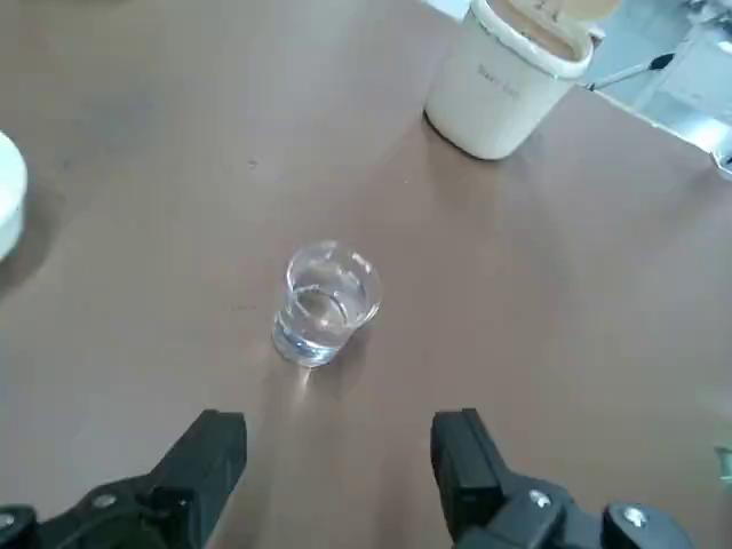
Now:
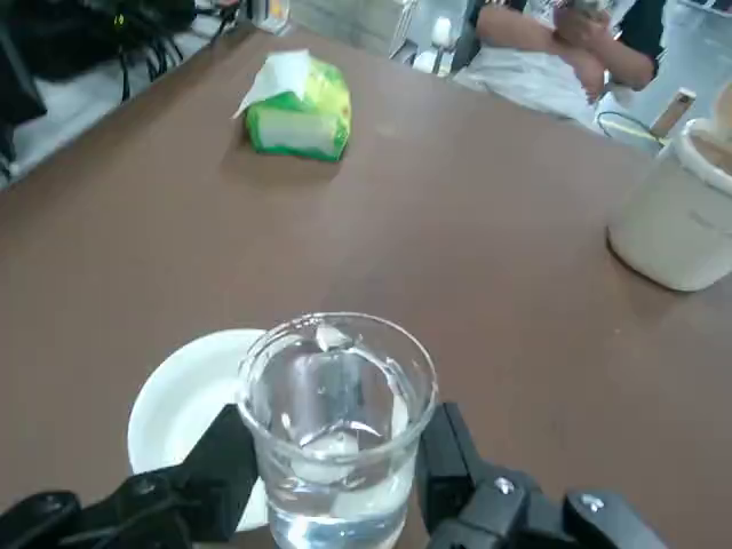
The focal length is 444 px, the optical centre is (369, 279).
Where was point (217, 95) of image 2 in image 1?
out of view
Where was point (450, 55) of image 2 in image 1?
out of view
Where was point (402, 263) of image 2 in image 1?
[185, 98]
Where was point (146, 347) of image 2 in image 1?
out of view
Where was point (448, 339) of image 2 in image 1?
[217, 170]
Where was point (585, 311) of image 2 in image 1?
[378, 165]
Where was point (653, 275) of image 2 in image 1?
[459, 142]
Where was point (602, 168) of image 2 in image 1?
[445, 50]
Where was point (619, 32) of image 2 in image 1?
out of view
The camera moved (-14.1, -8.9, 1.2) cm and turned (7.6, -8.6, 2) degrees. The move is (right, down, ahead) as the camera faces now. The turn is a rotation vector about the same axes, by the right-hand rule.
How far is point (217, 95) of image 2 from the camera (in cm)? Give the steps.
In image 1: out of view, so can't triangulate
Depth ~ 54.6 cm
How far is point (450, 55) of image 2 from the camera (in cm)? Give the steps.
In image 1: out of view, so can't triangulate
Depth ~ 123.5 cm
